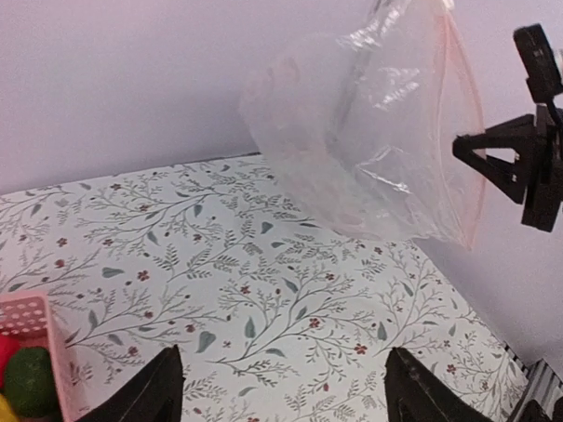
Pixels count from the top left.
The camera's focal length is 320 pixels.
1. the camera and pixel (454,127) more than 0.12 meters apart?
yes
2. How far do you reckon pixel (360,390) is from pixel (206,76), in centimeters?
54.8 centimeters
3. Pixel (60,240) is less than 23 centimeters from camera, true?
no
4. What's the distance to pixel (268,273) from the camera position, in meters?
0.462 meters
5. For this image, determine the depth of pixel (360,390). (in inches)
14.0 inches
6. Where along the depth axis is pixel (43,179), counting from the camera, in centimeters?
45.5 centimeters
